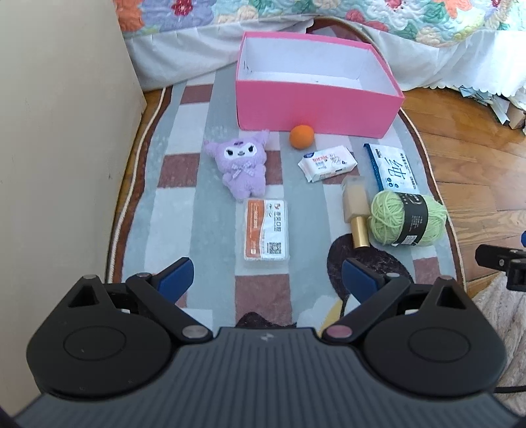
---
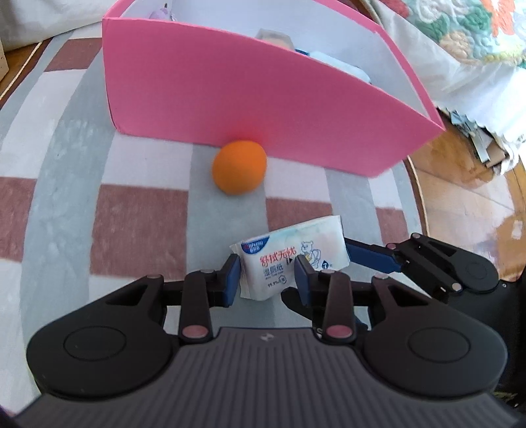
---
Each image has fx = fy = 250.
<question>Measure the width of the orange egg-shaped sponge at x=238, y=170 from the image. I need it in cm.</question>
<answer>4.1 centimeters</answer>
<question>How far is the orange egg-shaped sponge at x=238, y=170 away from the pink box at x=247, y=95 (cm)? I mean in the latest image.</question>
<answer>5.3 centimeters</answer>
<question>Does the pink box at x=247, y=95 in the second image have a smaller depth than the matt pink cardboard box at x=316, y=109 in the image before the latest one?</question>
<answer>yes</answer>
